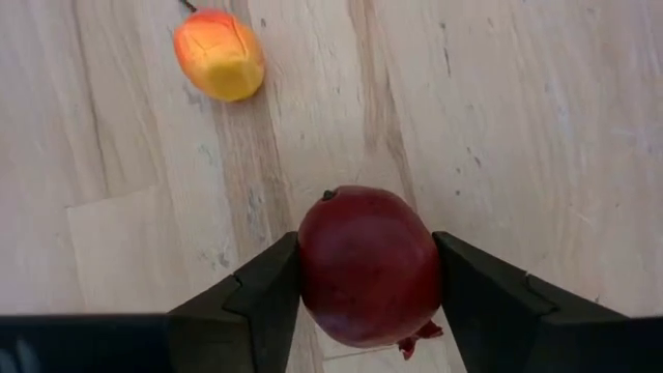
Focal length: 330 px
- The arm sets a ruler down so it separates the small round orange toy fruit near (218, 47) from the dark red fruit near (371, 275). Which side of the ruler is the dark red fruit near (371, 275) on in the image, right or left?
- Right
- Going left to right through the image, is the small round orange toy fruit near (218, 47) the first of the small round orange toy fruit near (218, 47) and the dark red fruit near (371, 275) you would count?
- Yes
